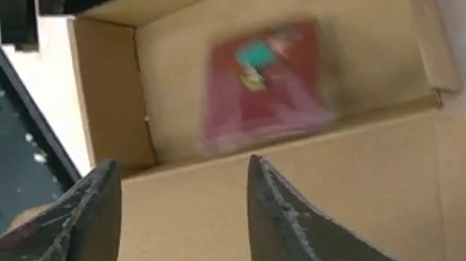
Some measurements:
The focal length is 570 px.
The box at <403, 172> lies to the gripper's right.
Depth-wise, along the approach, the box at <403, 172> lies in front of the fingers by 3.5 cm.
